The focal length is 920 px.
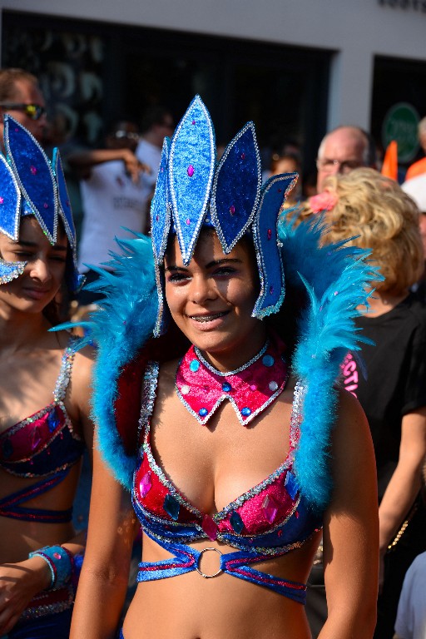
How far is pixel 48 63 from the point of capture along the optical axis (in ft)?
26.0

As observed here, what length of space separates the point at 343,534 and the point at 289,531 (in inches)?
4.6

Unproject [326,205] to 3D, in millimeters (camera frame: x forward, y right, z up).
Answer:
(2973, 367, 370)

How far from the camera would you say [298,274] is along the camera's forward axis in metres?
2.13

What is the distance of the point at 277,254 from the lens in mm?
2072

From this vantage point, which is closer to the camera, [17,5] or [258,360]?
[258,360]

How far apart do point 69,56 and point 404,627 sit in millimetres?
6494

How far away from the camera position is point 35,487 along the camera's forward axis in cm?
259

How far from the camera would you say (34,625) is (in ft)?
8.33

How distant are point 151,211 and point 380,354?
1.08 m

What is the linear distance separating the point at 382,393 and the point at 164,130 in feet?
15.4

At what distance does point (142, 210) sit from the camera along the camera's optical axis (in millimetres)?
6570

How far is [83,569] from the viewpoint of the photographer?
2139 millimetres

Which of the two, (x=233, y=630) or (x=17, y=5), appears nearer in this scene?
(x=233, y=630)

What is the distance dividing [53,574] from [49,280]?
0.82 meters

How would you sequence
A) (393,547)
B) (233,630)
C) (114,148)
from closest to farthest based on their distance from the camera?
(233,630) → (393,547) → (114,148)

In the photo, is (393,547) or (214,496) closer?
(214,496)

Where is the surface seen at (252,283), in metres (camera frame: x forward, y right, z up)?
(2.04, 0.09, 0.08)

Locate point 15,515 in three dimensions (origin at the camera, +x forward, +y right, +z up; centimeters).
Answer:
(259, -56, -55)

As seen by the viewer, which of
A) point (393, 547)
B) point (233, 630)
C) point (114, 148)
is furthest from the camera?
point (114, 148)

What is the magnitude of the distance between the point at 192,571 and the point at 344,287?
71 cm

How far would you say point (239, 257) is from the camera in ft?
6.62

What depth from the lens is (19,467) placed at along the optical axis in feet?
8.45
